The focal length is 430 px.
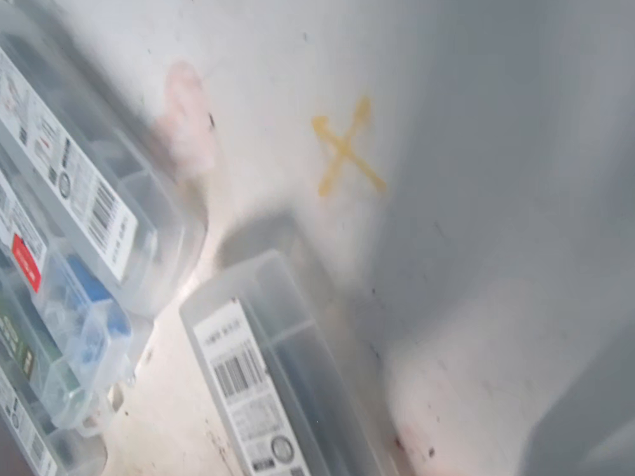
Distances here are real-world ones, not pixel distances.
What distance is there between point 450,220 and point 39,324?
195 mm

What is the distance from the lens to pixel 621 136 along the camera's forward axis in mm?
73

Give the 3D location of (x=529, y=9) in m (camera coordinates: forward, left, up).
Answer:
(0.082, -0.041, 0.041)

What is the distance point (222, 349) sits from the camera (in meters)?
0.12

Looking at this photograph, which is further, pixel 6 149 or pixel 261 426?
pixel 6 149

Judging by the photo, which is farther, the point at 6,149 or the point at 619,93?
the point at 6,149

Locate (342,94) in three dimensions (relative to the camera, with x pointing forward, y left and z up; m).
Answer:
(0.111, -0.007, 0.033)

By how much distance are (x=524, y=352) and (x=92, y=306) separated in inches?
6.11

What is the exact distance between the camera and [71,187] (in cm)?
16.3

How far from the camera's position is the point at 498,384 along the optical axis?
9.2cm

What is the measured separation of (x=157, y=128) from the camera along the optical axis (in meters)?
0.16

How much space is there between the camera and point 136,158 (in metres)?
0.15

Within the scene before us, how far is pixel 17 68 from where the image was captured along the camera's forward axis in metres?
0.17

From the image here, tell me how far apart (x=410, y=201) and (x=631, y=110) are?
4.7cm

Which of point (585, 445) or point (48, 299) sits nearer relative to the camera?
point (585, 445)

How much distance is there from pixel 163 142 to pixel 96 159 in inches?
0.82

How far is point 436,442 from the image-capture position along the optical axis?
0.341ft

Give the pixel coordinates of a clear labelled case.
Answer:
(287,421)
